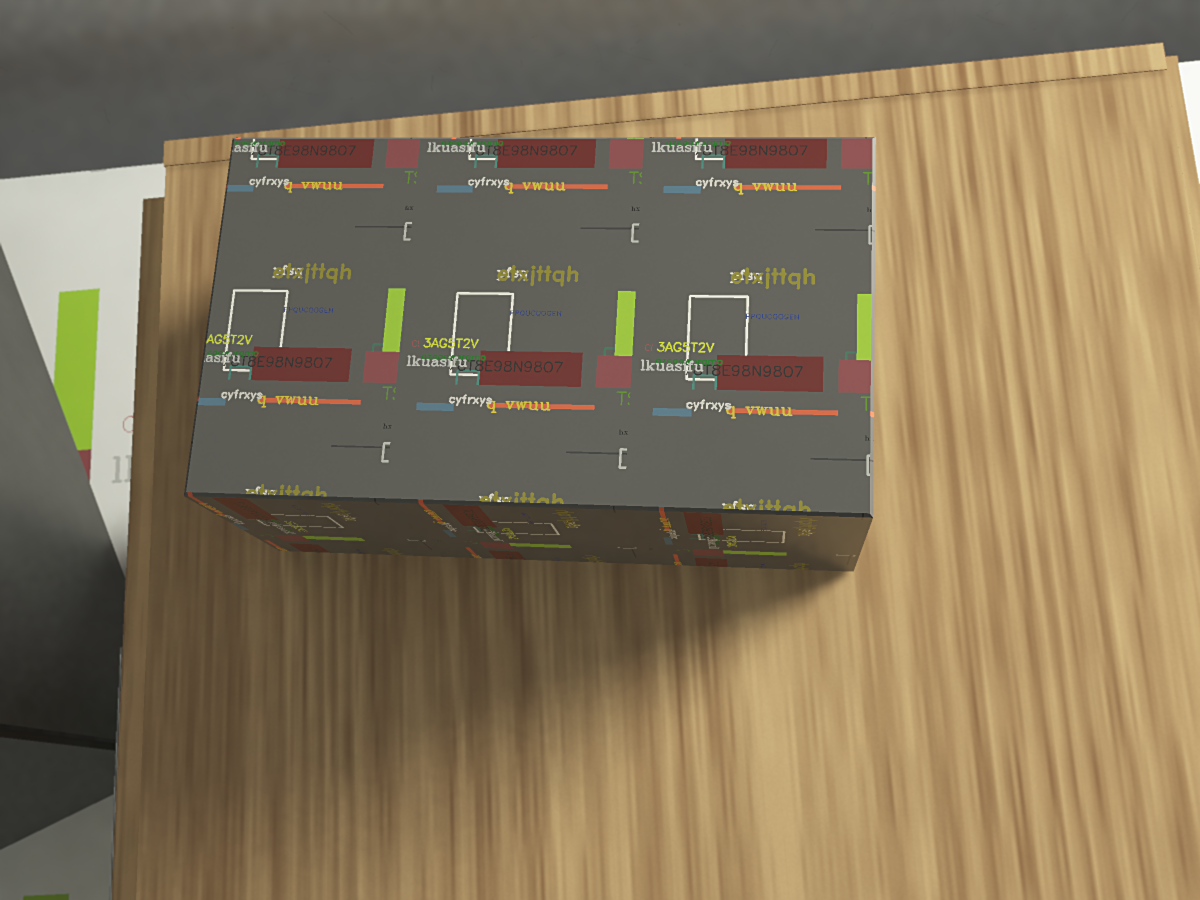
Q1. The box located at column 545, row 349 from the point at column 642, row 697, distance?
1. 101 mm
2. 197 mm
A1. 1

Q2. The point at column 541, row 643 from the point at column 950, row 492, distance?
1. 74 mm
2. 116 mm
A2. 2

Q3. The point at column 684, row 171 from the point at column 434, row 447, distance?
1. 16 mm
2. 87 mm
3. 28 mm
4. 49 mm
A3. 2

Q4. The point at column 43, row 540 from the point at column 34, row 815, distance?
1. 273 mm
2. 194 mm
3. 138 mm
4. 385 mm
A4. 3

